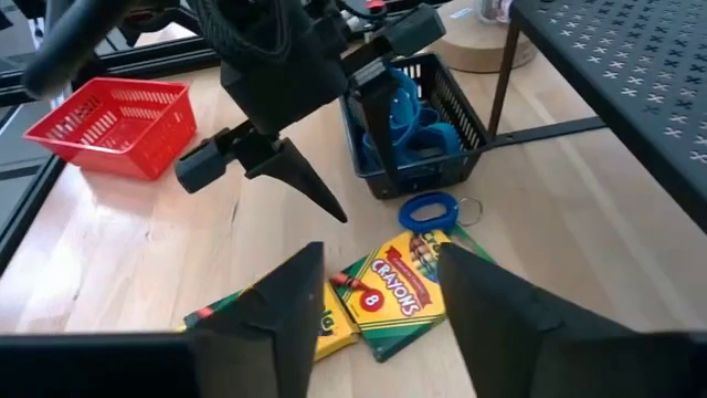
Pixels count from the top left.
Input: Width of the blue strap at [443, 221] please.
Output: 48 mm
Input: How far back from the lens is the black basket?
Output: 306 mm
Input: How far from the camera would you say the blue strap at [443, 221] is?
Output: 292 mm
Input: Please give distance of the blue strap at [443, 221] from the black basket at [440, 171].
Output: 43 mm
